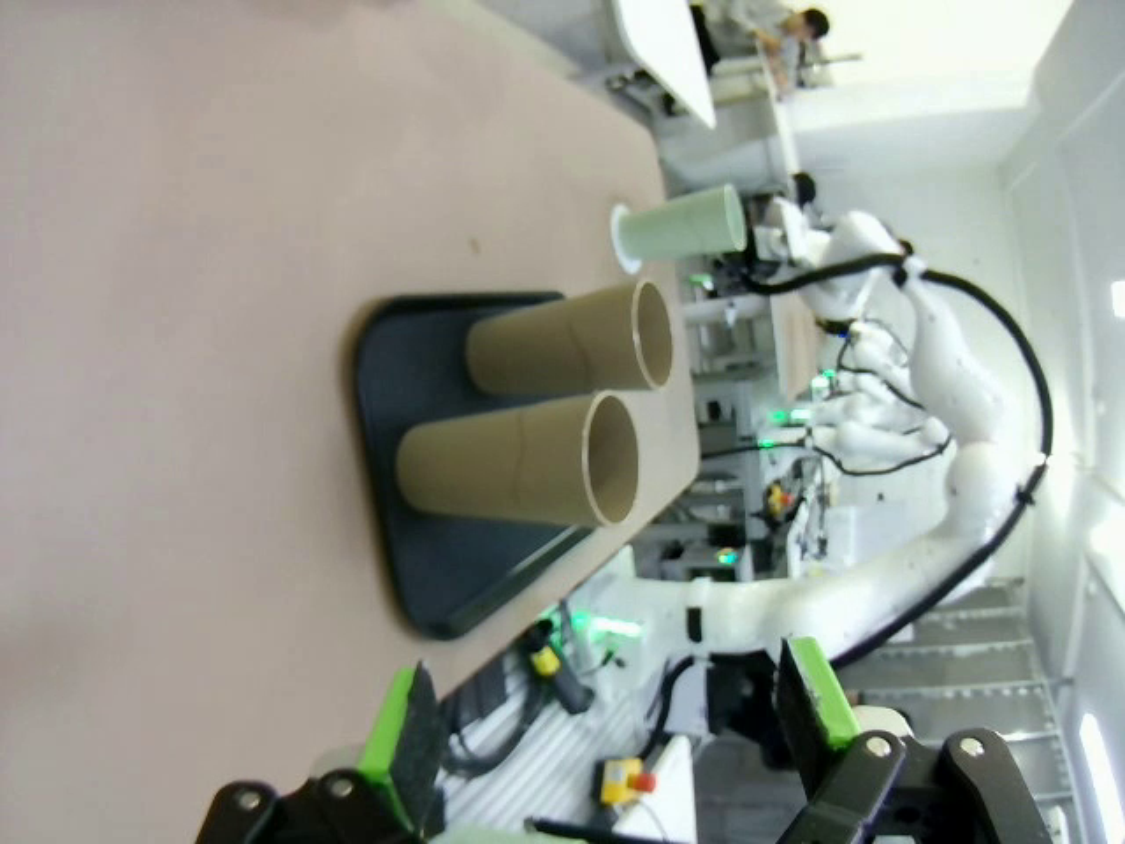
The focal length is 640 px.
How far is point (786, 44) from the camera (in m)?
2.846
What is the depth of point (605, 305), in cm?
45.5
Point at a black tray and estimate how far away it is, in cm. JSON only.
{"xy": [459, 570], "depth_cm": 50.6}
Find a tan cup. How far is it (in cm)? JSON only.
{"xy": [556, 461], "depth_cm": 37.1}
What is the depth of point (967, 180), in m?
3.848
